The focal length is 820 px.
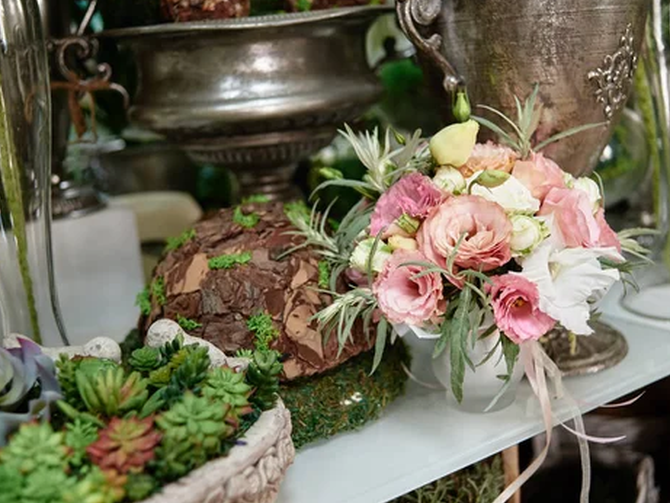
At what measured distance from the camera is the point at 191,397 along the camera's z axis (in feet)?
1.81

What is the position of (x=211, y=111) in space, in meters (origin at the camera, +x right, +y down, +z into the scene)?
(-0.13, -0.15, 0.87)

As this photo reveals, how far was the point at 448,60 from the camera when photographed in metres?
0.81

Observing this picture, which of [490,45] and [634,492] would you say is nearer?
[490,45]

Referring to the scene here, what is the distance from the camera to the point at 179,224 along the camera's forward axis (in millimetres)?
1315

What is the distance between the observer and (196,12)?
33.9 inches

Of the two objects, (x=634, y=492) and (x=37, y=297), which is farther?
(x=634, y=492)

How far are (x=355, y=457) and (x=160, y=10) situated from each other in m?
0.53

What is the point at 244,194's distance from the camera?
1023mm

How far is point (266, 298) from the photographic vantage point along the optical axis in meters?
0.72

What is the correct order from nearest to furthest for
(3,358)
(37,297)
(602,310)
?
(3,358)
(37,297)
(602,310)

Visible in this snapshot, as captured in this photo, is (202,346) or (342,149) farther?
(342,149)

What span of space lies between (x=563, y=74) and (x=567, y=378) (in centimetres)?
31

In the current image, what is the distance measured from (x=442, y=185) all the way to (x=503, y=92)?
15 cm

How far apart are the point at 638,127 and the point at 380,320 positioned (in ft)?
2.23

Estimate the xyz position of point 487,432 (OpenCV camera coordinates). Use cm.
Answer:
(14, 16, 75)

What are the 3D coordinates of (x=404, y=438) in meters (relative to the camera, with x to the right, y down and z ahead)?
(0.06, 0.17, 0.75)

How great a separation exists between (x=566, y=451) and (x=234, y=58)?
2.20 feet

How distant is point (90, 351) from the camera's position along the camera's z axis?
0.67m

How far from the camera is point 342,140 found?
1192 mm

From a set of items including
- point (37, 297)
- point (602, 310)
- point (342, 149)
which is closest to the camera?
point (37, 297)

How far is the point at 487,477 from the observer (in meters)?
0.85

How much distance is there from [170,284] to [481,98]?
350mm
